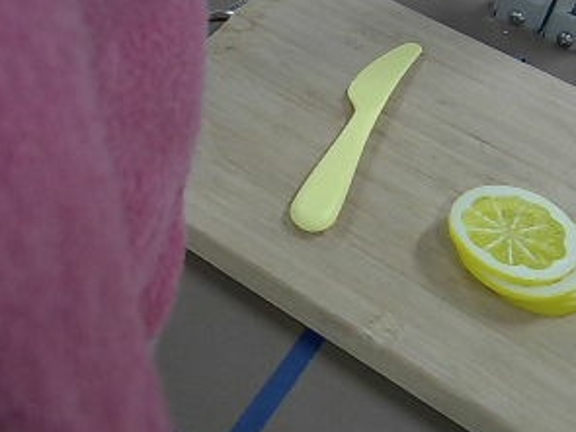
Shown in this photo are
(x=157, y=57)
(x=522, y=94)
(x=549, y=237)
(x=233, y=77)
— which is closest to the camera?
(x=157, y=57)

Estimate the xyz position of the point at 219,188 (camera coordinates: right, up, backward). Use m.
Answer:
(-0.033, 0.013, -0.435)

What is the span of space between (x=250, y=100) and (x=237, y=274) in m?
0.113

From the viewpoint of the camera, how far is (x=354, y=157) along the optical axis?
17.98 inches

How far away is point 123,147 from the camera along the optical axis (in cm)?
14.0

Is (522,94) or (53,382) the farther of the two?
(522,94)

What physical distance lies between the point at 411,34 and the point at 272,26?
8.5cm

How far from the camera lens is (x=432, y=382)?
38.3 centimetres

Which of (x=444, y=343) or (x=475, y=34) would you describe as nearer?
(x=444, y=343)

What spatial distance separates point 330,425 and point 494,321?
88 mm

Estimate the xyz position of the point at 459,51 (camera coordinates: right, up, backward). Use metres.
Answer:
(0.101, 0.098, -0.546)

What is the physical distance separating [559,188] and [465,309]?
10.5 centimetres

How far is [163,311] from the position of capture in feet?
0.539

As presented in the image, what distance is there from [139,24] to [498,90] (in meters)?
0.414

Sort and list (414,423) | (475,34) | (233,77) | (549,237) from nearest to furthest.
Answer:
(414,423) → (549,237) → (233,77) → (475,34)

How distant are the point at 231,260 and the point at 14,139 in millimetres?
307

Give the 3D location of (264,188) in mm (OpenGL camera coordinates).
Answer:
(-12, 13, -440)

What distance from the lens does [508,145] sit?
1.614 feet

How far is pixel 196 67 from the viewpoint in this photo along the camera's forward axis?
0.152 metres

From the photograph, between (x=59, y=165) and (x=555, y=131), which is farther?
(x=555, y=131)

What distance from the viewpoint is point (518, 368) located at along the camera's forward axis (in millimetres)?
392

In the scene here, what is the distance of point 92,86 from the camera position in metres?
0.121

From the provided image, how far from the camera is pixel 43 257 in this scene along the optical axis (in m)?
0.108
